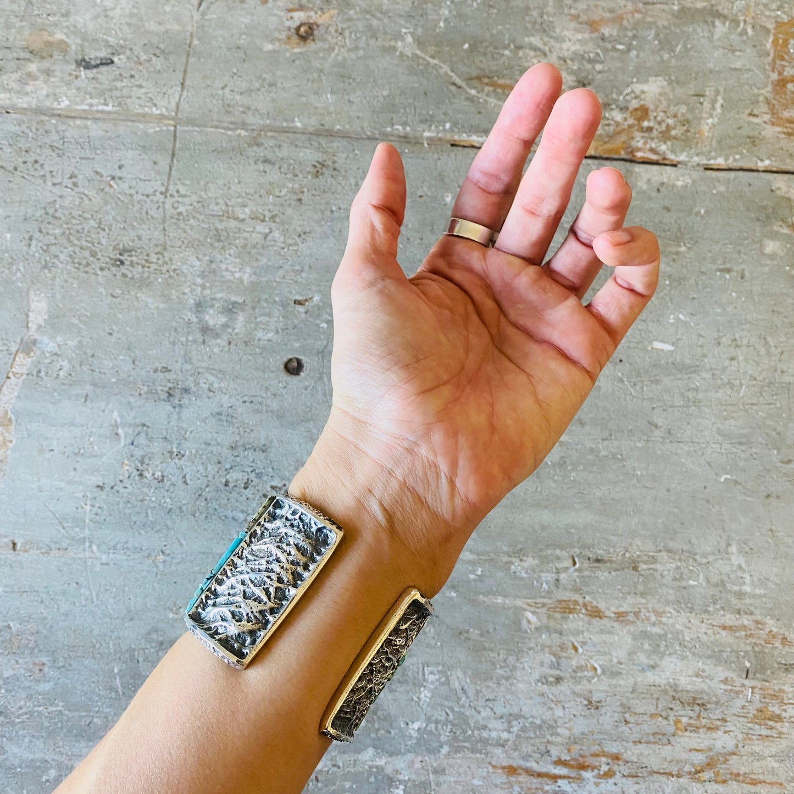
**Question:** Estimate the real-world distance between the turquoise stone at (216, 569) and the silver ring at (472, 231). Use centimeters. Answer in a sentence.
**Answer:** The silver ring at (472, 231) lies at a distance from the turquoise stone at (216, 569) of about 15.7 cm.

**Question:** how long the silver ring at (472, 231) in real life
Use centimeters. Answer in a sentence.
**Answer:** Based on the photo, the length of the silver ring at (472, 231) is estimated at 1.9 cm.

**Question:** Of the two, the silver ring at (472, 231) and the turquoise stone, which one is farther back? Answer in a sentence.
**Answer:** Out of the silver ring at (472, 231) and the turquoise stone, the one further from the camera is the silver ring.

